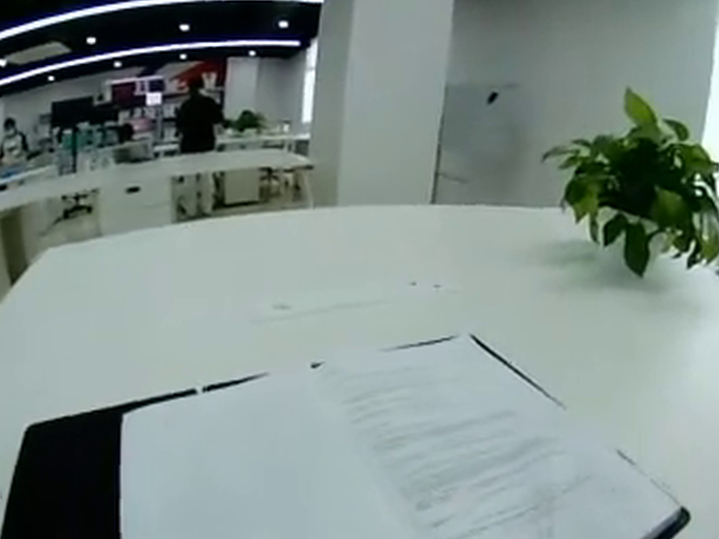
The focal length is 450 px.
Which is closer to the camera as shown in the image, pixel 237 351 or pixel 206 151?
pixel 237 351

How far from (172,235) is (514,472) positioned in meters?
0.855

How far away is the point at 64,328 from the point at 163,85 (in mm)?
4937

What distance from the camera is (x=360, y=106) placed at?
2772 mm

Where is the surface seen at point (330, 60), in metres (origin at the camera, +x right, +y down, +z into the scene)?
(-0.228, -1.459, 2.846)

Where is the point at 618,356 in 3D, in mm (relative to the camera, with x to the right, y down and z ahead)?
(313, 95, 468)

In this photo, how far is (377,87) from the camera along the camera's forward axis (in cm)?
276.4

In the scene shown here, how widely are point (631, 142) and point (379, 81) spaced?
7.399 ft

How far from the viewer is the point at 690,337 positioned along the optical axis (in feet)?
1.754

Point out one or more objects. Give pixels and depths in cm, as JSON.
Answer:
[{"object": "white column", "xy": [390, 58], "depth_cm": 272.0}]

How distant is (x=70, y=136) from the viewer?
419.6 centimetres

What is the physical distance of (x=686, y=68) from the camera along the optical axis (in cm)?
189.4

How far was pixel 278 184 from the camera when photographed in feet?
16.264

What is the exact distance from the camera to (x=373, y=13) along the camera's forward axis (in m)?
2.566

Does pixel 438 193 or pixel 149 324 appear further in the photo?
pixel 438 193

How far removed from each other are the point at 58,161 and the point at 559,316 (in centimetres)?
541.1

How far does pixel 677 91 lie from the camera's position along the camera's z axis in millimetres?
1972

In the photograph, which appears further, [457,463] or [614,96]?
[614,96]
